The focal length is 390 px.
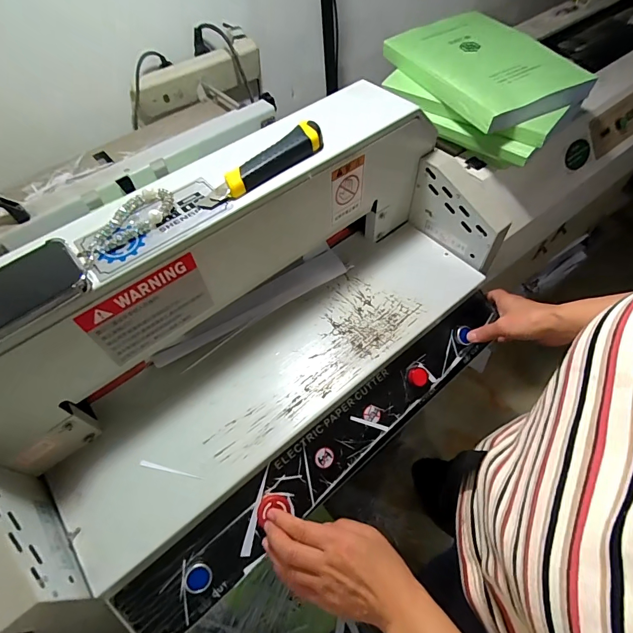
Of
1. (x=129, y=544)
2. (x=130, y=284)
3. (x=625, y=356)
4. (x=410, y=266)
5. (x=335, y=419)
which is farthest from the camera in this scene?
(x=410, y=266)

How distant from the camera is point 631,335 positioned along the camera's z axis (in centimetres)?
21.4

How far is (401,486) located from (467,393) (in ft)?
1.382

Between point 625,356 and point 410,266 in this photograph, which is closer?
point 625,356

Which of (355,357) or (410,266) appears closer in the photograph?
(355,357)

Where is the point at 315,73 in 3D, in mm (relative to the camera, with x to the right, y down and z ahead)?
(-2, -645, 1030)

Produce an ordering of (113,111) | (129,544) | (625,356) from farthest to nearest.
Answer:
(113,111) > (129,544) > (625,356)

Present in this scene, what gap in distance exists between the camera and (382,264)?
592 millimetres

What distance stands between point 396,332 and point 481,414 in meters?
1.034

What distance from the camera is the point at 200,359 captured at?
1.681 feet

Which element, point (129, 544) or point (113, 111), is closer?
point (129, 544)

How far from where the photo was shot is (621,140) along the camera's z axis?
0.844 meters

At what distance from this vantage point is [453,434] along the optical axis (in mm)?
1360

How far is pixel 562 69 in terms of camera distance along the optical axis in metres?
0.640

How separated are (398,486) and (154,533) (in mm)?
990

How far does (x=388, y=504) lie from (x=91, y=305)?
1143 millimetres

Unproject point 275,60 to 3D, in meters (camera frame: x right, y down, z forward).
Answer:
(-0.107, -0.670, 1.018)

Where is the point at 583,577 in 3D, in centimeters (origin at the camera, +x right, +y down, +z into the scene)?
(12.2, 11.9, 17.7)

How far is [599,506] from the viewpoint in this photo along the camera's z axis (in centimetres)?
18.7

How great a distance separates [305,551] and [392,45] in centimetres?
81.9

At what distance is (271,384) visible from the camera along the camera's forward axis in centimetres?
48.7

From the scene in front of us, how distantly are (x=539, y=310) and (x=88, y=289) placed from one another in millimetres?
492

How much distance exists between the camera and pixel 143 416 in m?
0.472
